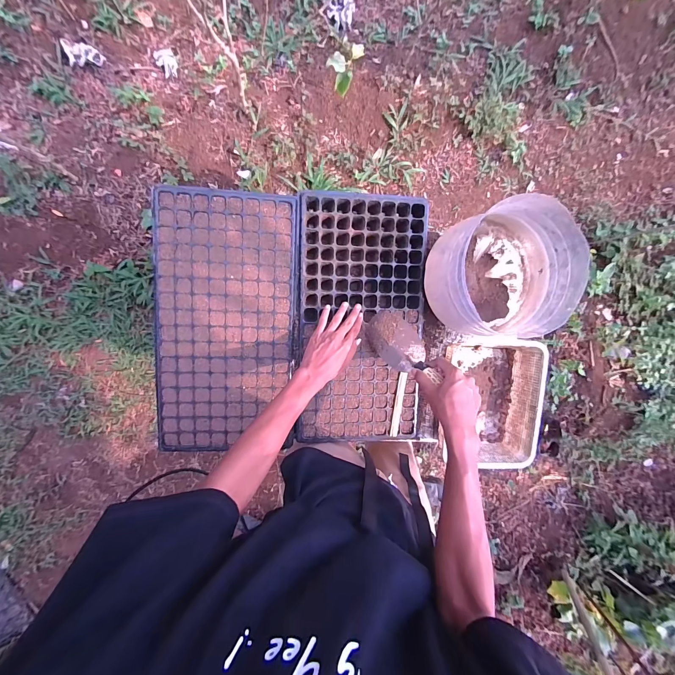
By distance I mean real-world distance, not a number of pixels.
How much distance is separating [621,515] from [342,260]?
213.7 cm

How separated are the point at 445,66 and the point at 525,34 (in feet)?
1.43

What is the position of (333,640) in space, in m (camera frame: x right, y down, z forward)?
(-0.003, 0.234, 0.232)

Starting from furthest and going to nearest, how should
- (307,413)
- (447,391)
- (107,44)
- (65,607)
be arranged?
(107,44), (307,413), (447,391), (65,607)

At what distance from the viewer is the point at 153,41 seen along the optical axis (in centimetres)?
122.8

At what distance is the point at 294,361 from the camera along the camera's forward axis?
0.64 meters

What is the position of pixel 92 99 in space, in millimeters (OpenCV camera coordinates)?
(-994, -965, 1220)

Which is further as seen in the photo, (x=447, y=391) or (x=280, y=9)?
(x=280, y=9)

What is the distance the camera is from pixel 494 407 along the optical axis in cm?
74.8

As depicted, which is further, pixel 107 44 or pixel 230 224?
pixel 107 44

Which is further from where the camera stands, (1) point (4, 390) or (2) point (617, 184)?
(2) point (617, 184)

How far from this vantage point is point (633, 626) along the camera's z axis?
1645 mm

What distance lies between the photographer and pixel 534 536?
1653 mm

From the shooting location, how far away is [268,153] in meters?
1.22

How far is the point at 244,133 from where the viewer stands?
1191 mm

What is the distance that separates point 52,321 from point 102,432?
1.724ft

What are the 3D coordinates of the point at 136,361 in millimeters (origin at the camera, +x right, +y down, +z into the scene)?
(-883, 105, 1321)

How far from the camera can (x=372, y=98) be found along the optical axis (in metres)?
1.25

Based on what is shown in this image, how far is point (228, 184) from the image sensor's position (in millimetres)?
1240

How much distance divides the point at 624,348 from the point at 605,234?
1.840 ft

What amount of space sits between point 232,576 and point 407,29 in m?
1.95

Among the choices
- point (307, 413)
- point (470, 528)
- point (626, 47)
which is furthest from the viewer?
point (626, 47)

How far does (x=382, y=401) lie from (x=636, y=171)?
2033 millimetres
